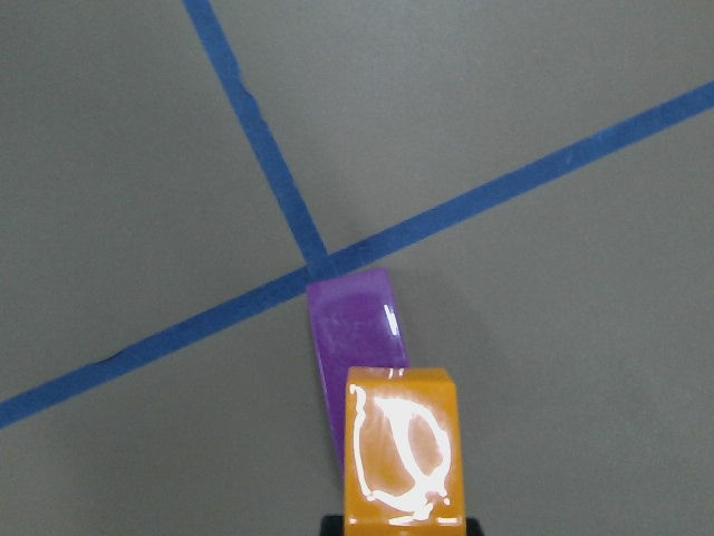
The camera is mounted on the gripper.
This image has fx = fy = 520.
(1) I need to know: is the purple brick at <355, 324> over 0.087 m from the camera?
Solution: Yes.
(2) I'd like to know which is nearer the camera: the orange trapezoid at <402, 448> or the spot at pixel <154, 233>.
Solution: The orange trapezoid at <402, 448>.
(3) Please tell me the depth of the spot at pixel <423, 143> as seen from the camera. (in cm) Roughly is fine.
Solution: About 21 cm.
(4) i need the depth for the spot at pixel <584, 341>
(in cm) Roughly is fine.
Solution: About 21 cm.
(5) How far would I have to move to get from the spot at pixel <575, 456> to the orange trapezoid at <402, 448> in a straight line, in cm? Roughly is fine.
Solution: About 11 cm.
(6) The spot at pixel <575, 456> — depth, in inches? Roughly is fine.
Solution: About 8 in.
